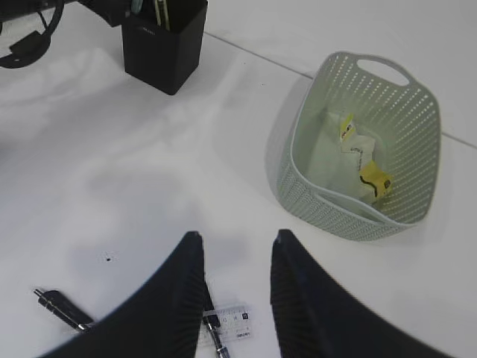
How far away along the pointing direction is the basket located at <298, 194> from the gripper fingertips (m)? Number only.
0.224
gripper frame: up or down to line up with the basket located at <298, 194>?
down
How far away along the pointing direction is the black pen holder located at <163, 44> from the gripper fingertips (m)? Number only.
0.332
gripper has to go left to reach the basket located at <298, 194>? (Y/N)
N
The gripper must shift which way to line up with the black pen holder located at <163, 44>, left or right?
left
